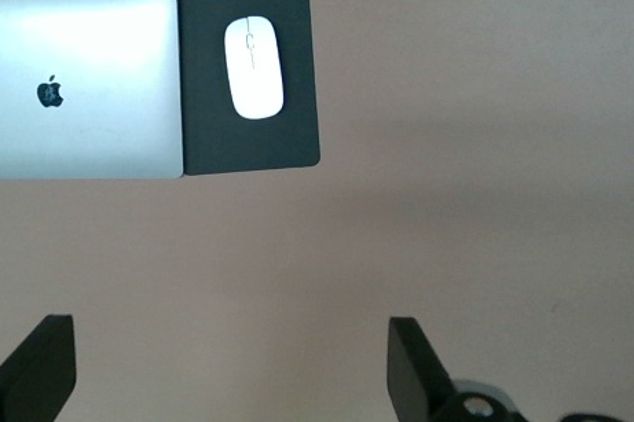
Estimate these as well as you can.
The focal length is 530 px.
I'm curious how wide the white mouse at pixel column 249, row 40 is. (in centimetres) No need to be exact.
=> Just about 6 centimetres.
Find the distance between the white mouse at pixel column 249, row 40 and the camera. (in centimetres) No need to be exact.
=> The white mouse at pixel column 249, row 40 sits about 59 centimetres away.
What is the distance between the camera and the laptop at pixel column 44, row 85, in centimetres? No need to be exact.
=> Its depth is about 61 centimetres.
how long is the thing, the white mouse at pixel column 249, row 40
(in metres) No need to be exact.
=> Around 0.12 metres long.
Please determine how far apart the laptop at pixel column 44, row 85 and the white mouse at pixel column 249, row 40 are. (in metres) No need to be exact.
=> It's about 0.24 metres.
